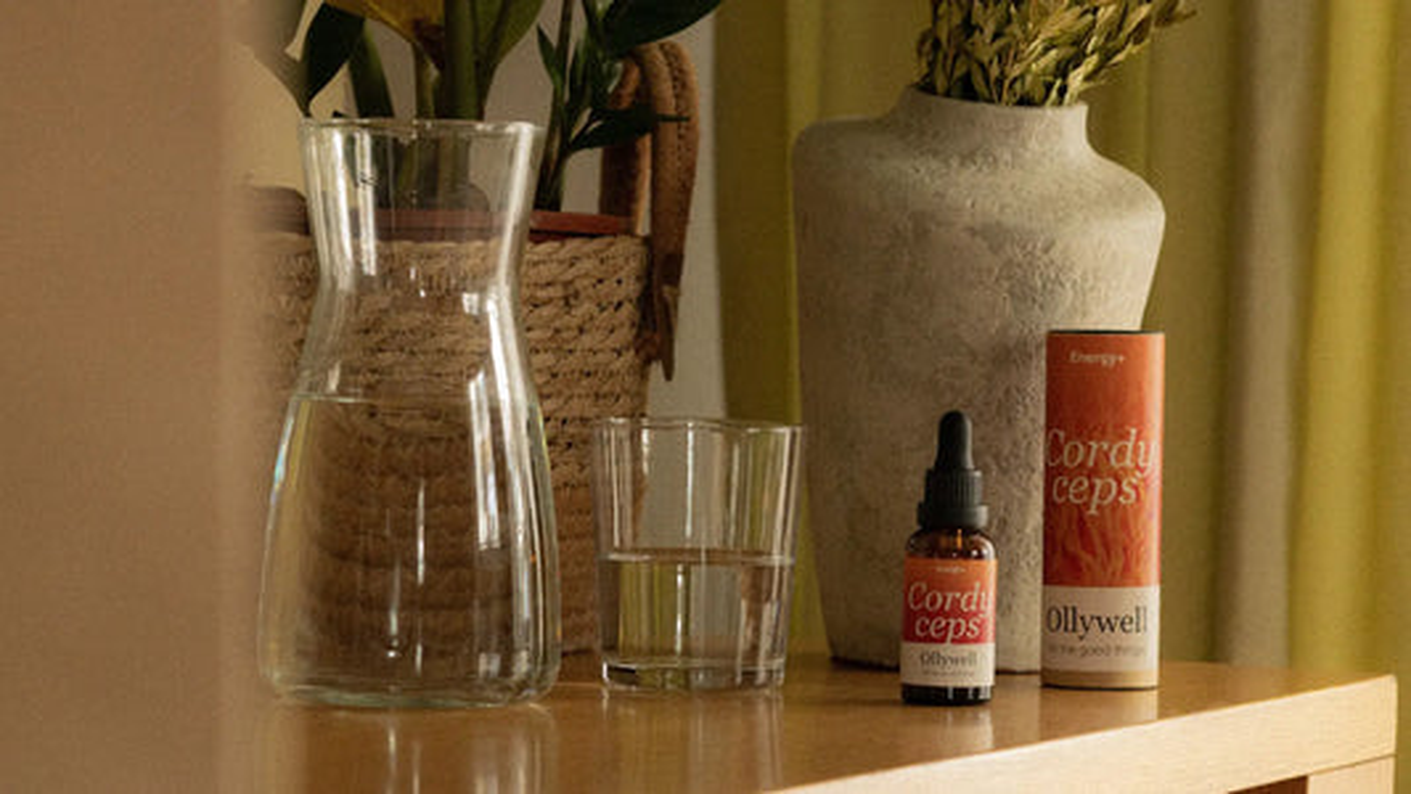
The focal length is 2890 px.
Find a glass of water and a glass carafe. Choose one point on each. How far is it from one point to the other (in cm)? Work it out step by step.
Glass of water: at (694, 551), depth ≈ 102.8 cm
Glass carafe: at (414, 432), depth ≈ 96.6 cm
Difference across the image ≈ 10.3 cm
Depth difference = 102.8 − 96.6 = 6.2 cm
Total distance = √(difference across the image² + depth difference²) = √(10.3² + 6.2²) = 12.0 cm
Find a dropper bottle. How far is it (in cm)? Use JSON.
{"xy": [949, 580], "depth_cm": 101.4}
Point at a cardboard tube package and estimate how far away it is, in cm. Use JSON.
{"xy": [1102, 509], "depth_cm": 108.2}
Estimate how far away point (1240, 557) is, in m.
1.483
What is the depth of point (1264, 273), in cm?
148.0
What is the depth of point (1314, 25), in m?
1.472
